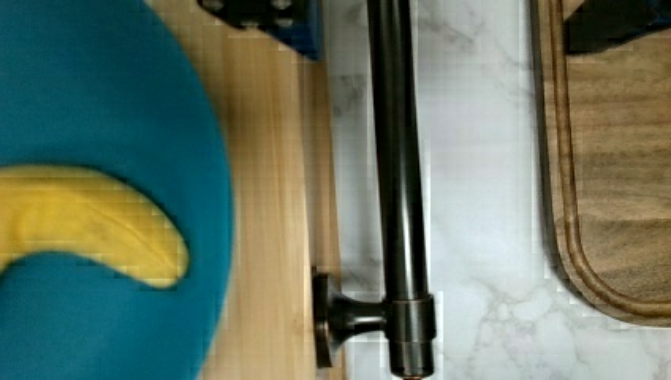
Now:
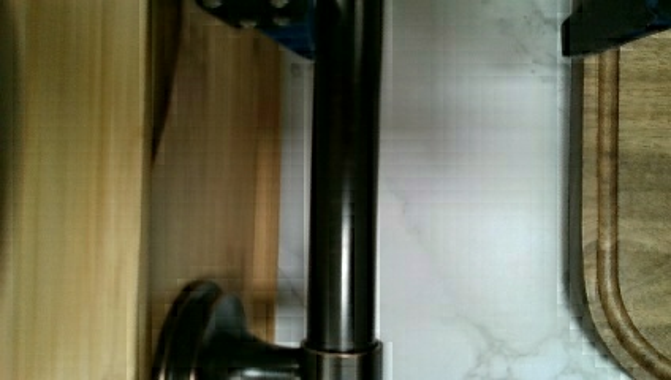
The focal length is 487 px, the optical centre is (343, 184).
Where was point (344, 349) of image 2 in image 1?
[411, 297]
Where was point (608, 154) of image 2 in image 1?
[566, 156]
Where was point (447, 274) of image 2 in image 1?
[461, 250]
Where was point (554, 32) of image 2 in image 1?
[521, 71]
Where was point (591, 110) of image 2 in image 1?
[551, 127]
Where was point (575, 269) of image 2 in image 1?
[551, 237]
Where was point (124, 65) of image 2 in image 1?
[287, 143]
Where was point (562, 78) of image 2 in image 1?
[530, 104]
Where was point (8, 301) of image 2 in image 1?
[231, 282]
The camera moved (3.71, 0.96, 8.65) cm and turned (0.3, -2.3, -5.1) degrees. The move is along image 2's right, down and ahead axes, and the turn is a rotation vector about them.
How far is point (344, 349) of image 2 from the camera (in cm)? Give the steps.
Match in image 1: (411, 297)
Lens distortion: small
With the camera's turn undone = (411, 297) rotated by (-0.3, 2.3, 5.1) degrees = (421, 307)
Shift in x = 421 - 344 = 77 px
Pixels from centre = 421 - 343 = 78 px
Depth = (focal length * move right - pixels from centre * move ahead) / shift = (487 * 3.71 - 78 * 8.65) / 77 = (1806.77 - 674.7) / 77 = 1132.07 / 77 = 14.7 cm
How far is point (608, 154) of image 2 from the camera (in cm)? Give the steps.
Match in image 1: (566, 156)
Lens distortion: small
With the camera's turn undone = (566, 156) rotated by (-0.3, 2.3, 5.1) degrees = (592, 179)
Shift in y = 179 - 154 = 25 px
Pixels from centre = 179 - 184 = -5 px
Depth = (focal length * move down - pixels from centre * move ahead) / shift = (487 * 0.96 - (-5) * 8.65) / 25 = (467.52 - (-43.25)) / 25 = 510.77 / 25 = 20.4 cm
